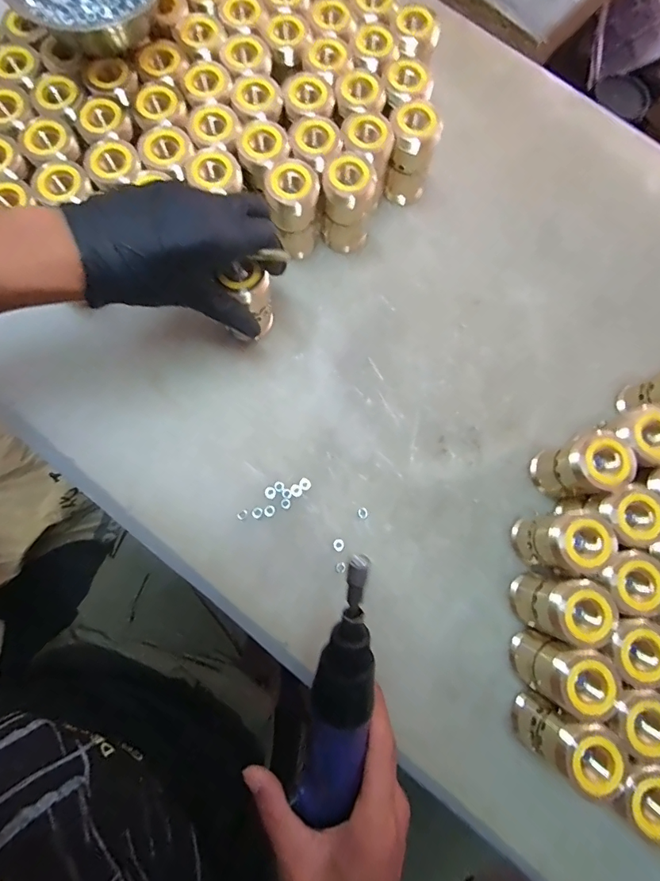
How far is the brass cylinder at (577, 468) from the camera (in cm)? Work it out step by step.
Edge pixels: (534, 485), (635, 452)
Real span ≈ 8.1 cm
Span in the image = √((635 − 534)² + (485 − 452)²) = 106 px
Focal length ≈ 440 px
Distance from the camera = focal length × real span ÷ span in the image = 440 × 8.1 ÷ 106 = 33.6 cm
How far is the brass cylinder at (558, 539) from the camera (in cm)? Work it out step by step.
Edge pixels: (511, 542), (618, 542)
Real span ≈ 7.8 cm
Span in the image = 618 − 511 = 107 px
Distance from the camera = focal length × real span ÷ span in the image = 440 × 7.8 ÷ 107 = 32.1 cm
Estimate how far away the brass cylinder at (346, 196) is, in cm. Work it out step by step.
Edge pixels: (349, 152), (349, 253)
Real span ≈ 8.6 cm
Span in the image = 253 − 152 = 101 px
Distance from the camera = focal length × real span ÷ span in the image = 440 × 8.6 ÷ 101 = 37.5 cm
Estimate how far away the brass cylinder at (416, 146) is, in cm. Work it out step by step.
Edge pixels: (418, 100), (407, 205)
Real span ≈ 9.3 cm
Span in the image = √((418 − 407)² + (205 − 100)²) = 106 px
Distance from the camera = focal length × real span ÷ span in the image = 440 × 9.3 ÷ 106 = 38.6 cm
